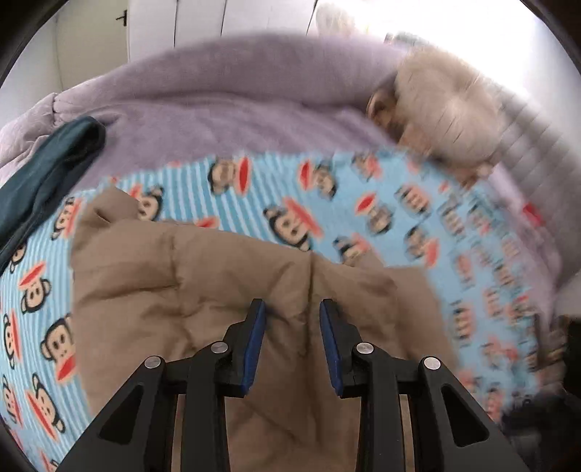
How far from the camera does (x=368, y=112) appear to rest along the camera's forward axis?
44.8 cm

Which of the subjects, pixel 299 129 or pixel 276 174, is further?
pixel 299 129

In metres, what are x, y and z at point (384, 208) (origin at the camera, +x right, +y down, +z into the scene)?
(0.160, -0.066, 0.359)

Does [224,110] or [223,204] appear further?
[224,110]

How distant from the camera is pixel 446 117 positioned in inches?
13.64

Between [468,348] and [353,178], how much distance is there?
36.1 centimetres

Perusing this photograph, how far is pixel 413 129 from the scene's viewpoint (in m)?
0.409

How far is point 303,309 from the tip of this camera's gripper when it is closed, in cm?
1.1

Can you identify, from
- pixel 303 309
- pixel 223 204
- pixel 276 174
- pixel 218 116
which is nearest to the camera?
pixel 303 309

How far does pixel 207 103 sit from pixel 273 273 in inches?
17.75

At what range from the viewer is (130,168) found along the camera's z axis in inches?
11.09

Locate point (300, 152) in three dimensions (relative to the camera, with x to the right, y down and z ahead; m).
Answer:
(0.016, -0.173, 0.380)

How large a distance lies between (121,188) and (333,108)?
1.592 ft

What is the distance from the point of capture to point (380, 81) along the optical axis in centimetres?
41.9

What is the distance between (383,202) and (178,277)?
0.342 metres

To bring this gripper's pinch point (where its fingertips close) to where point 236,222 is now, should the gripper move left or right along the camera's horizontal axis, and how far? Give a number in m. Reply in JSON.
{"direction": "left", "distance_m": 0.070}

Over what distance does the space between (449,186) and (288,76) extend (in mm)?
453

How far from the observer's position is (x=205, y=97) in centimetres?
38.8

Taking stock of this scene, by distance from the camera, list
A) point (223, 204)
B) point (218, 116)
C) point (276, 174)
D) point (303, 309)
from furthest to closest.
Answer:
point (218, 116), point (276, 174), point (223, 204), point (303, 309)

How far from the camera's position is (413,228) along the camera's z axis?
350 millimetres

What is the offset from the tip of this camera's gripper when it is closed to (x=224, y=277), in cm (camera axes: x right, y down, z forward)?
(-4.4, -1.5, 1.1)

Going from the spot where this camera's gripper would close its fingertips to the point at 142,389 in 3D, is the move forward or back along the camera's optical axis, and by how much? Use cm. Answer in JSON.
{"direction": "back", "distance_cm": 7.9}

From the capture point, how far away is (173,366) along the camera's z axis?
68 mm

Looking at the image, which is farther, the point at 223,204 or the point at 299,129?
the point at 299,129

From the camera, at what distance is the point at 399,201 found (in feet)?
1.217

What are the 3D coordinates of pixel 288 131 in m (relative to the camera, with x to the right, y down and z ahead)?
(-0.007, -0.234, 0.407)

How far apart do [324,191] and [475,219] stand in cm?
39.1
